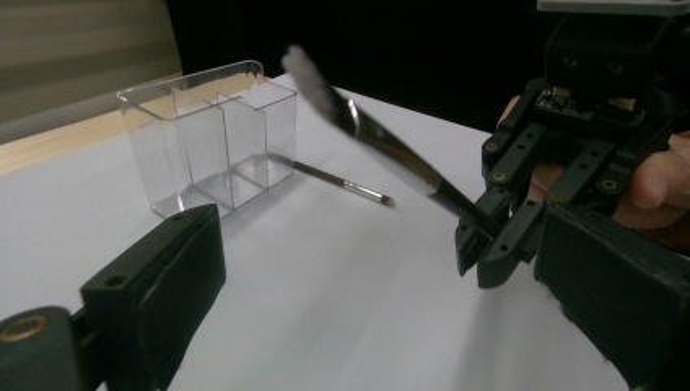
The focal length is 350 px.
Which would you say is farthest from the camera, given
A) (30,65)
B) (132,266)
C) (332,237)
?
(30,65)

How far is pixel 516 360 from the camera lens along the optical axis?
8.79 inches

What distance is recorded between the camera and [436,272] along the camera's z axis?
0.906ft

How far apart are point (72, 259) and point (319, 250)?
0.176 m

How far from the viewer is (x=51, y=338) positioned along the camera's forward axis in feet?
0.177

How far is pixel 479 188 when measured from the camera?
1.240 ft

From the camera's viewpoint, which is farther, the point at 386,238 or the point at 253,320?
the point at 386,238

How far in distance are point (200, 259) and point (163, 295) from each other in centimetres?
1.5

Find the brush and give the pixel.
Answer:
(383,144)

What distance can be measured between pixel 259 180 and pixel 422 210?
154 millimetres

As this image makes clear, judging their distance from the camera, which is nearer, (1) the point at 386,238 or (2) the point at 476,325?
(2) the point at 476,325

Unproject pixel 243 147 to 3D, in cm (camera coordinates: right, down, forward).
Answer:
(-8.2, -3.9, 28.2)

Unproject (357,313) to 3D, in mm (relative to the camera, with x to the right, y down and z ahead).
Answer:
(8, 79, 239)

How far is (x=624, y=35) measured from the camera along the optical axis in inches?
6.68

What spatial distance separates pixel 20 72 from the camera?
1115mm

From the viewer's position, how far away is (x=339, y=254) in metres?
0.279

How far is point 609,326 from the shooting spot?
71 millimetres

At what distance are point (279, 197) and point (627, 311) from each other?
0.941 feet
